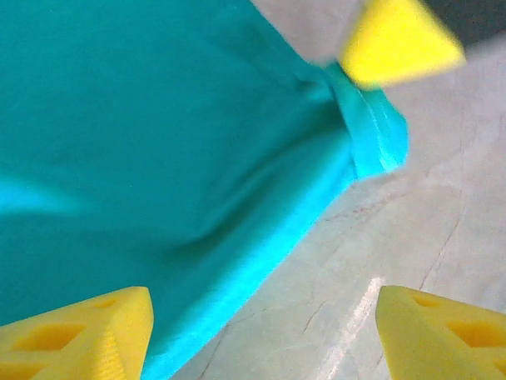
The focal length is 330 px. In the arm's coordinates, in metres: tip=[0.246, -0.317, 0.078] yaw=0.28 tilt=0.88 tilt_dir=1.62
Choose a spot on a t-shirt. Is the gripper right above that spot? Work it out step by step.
T-shirt: at (150, 130)
Going straight down, the gripper lands at: (236, 308)
Offset right in the image ≈ -0.043 m
Offset up in the image ≈ 0.082 m
Image right, in the arm's axes = (cos(yaw), sin(yaw)) = (cos(0.28), sin(0.28)) = (0.961, 0.276)
Image up, in the arm's axes = (-sin(yaw), cos(yaw)) = (-0.276, 0.961)
Move = offset right × image right + offset up × image up = -0.043 × (0.961, 0.276) + 0.082 × (-0.276, 0.961) = (-0.064, 0.067) m
New position = tip + move = (0.246, -0.317) + (-0.064, 0.067) = (0.182, -0.250) m
Distance to move = √((-0.064)² + 0.067²) = 0.093 m
Lined up (within 0.02 m)? 0.093 ≥ 0.02, so no
